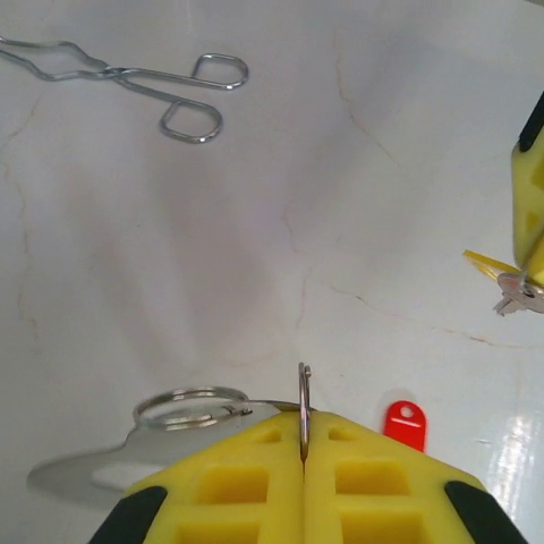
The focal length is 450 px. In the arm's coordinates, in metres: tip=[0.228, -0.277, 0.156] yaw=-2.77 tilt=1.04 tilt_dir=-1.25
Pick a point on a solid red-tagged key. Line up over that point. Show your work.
Solid red-tagged key: pixel (405, 424)
Where the gripper would land: (284, 510)
Error right in the picture ≈ 0.063 m
Error up in the picture ≈ 0.041 m
Picture right, in the arm's axes = (cos(yaw), sin(yaw)) = (cos(-2.77), sin(-2.77)) = (-0.932, -0.363)
Picture up, in the arm's axes = (-sin(yaw), cos(yaw)) = (0.363, -0.932)
Move = error right × picture right + error up × picture up = 0.063 × (-0.932, -0.363) + 0.041 × (0.363, -0.932) = (-0.044, -0.061) m
Target = tip + move = (0.228, -0.277) + (-0.044, -0.061) = (0.184, -0.338) m
Length of the move = √((-0.044)² + (-0.061)²) = 0.075 m
Lined up to begin with (within 0.02 m)? 0.075 ≥ 0.02, so no
